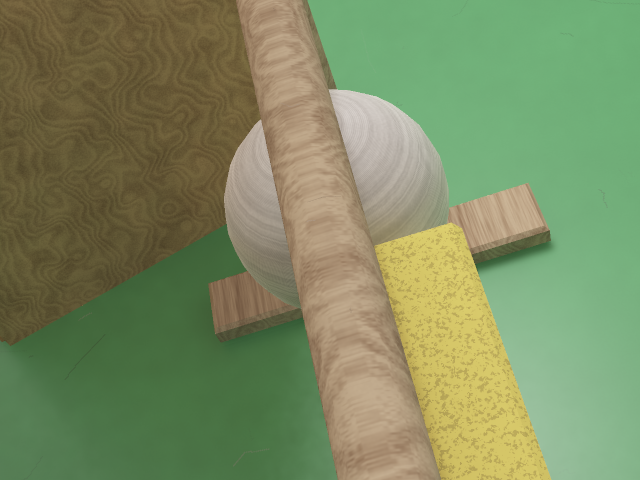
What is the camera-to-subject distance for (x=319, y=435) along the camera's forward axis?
1.331 feet

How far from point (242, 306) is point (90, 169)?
0.307ft

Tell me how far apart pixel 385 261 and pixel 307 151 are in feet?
0.110

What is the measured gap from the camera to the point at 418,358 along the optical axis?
0.689ft

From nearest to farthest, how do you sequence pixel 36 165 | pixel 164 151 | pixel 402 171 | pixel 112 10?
pixel 402 171 < pixel 112 10 < pixel 36 165 < pixel 164 151

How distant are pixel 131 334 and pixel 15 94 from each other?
0.443 ft

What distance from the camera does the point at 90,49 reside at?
0.389 meters

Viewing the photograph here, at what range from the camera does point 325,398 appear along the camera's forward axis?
18.2cm

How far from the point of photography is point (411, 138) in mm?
263

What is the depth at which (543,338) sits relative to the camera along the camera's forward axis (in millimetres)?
406

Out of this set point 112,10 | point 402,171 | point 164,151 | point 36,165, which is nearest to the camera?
point 402,171

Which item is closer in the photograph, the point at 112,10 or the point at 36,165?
the point at 112,10

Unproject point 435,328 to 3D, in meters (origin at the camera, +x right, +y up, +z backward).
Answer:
(0.026, -0.020, -0.213)

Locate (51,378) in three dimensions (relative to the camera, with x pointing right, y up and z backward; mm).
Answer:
(-131, -67, -461)

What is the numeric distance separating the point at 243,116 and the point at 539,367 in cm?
17.8

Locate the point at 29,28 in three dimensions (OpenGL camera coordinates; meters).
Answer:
(-0.114, 0.083, -0.371)

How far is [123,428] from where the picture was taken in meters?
0.433

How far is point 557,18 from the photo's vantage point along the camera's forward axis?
0.519 meters

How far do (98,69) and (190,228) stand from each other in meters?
0.111

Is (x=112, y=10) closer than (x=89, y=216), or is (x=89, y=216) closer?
(x=112, y=10)

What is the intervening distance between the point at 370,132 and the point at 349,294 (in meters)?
0.077

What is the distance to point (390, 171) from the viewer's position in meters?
0.253
